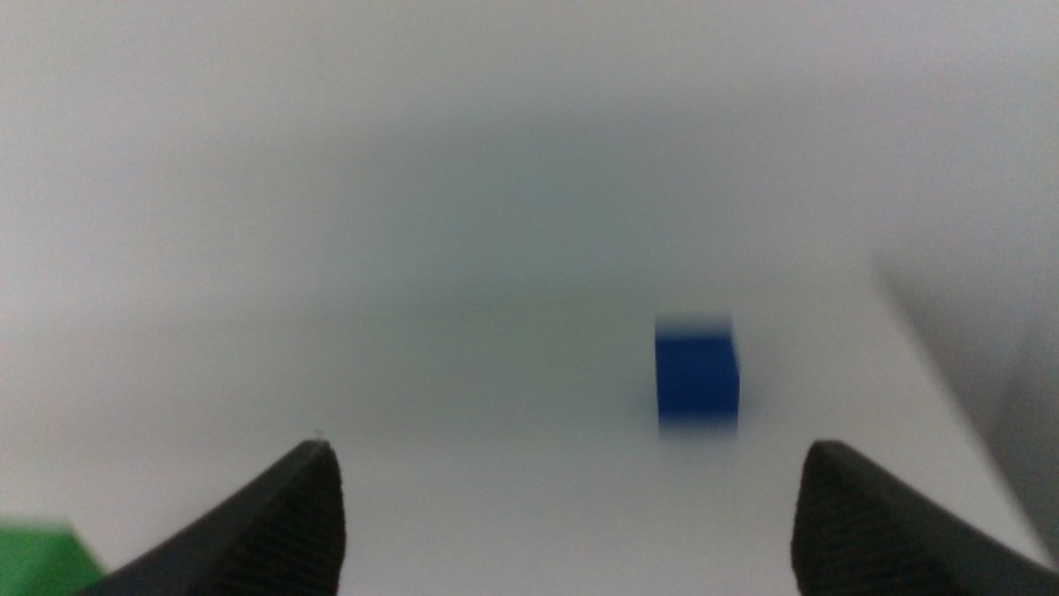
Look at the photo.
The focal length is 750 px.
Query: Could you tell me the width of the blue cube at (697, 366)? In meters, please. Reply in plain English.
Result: The blue cube at (697, 366) measures 0.047 meters across.
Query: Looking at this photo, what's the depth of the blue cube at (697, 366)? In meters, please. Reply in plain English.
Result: The blue cube at (697, 366) sits 0.451 meters from the camera.
